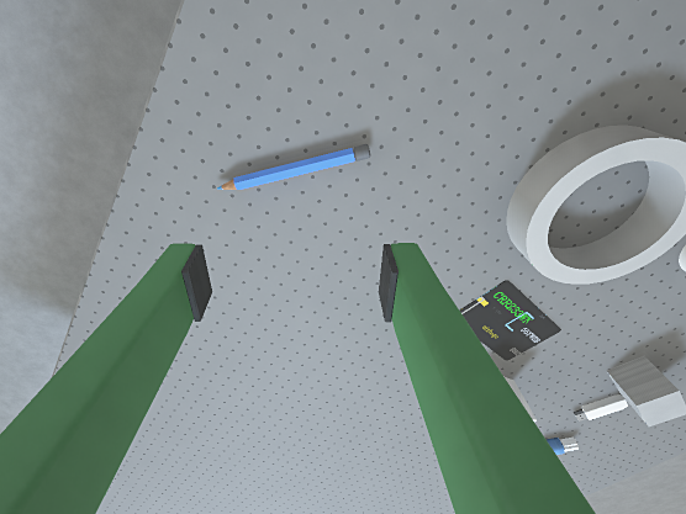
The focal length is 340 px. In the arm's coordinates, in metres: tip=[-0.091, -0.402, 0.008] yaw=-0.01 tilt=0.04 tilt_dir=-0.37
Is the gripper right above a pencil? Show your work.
Pencil: pixel (299, 168)
Going straight down, the gripper lands at: (298, 172)
Offset right in the picture ≈ 0.000 m
Offset up in the picture ≈ 0.003 m
Picture right, in the arm's axes = (cos(yaw), sin(yaw)) = (cos(-0.01), sin(-0.01)) = (1.000, -0.010)
Picture up, in the arm's axes = (-sin(yaw), cos(yaw)) = (0.010, 1.000)
Move = offset right * picture right + offset up * picture up = 0.000 * (1.000, -0.010) + 0.003 * (0.010, 1.000) = (0.000, 0.003) m
New position = tip + move = (-0.091, -0.402) + (0.000, 0.003) = (-0.091, -0.399) m
Distance to move = sqrt(0.000^2 + 0.003^2) = 0.003 m
Lined up (within 0.02 m)? 0.003 < 0.02, so yes
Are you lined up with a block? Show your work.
Block: pixel (648, 391)
Going straight down, the gripper lands at: (298, 172)
Offset right in the picture ≈ 0.293 m
Offset up in the picture ≈ -0.201 m
Picture right, in the arm's axes = (cos(yaw), sin(yaw)) = (cos(-0.01), sin(-0.01)) = (1.000, -0.010)
Picture up, in the arm's axes = (-sin(yaw), cos(yaw)) = (0.010, 1.000)
Move = offset right * picture right + offset up * picture up = 0.293 * (1.000, -0.010) + (-0.201) * (0.010, 1.000) = (0.291, -0.204) m
New position = tip + move = (-0.091, -0.402) + (0.291, -0.204) = (0.200, -0.606) m
Distance to move = sqrt(0.291^2 + (-0.204)^2) = 0.355 m
Lined up (within 0.02 m)? 0.355 >= 0.02, so no
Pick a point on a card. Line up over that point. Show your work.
Card: pixel (508, 321)
Going straight down, the gripper lands at: (298, 172)
Offset right in the picture ≈ 0.168 m
Offset up in the picture ≈ -0.139 m
Picture right, in the arm's axes = (cos(yaw), sin(yaw)) = (cos(-0.01), sin(-0.01)) = (1.000, -0.010)
Picture up, in the arm's axes = (-sin(yaw), cos(yaw)) = (0.010, 1.000)
Move = offset right * picture right + offset up * picture up = 0.168 * (1.000, -0.010) + (-0.139) * (0.010, 1.000) = (0.167, -0.141) m
New position = tip + move = (-0.091, -0.402) + (0.167, -0.141) = (0.076, -0.543) m
Distance to move = sqrt(0.167^2 + (-0.141)^2) = 0.219 m
Lined up before the move (within 0.02 m)? 0.219 >= 0.02, so no
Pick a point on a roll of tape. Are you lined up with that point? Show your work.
Roll of tape: pixel (637, 234)
Going straight down, the gripper lands at: (298, 172)
Offset right in the picture ≈ 0.221 m
Offset up in the picture ≈ -0.047 m
Picture right, in the arm's axes = (cos(yaw), sin(yaw)) = (cos(-0.01), sin(-0.01)) = (1.000, -0.010)
Picture up, in the arm's axes = (-sin(yaw), cos(yaw)) = (0.010, 1.000)
Move = offset right * picture right + offset up * picture up = 0.221 * (1.000, -0.010) + (-0.047) * (0.010, 1.000) = (0.221, -0.049) m
New position = tip + move = (-0.091, -0.402) + (0.221, -0.049) = (0.130, -0.451) m
Distance to move = sqrt(0.221^2 + (-0.049)^2) = 0.226 m
Lined up (within 0.02 m)? 0.226 >= 0.02, so no
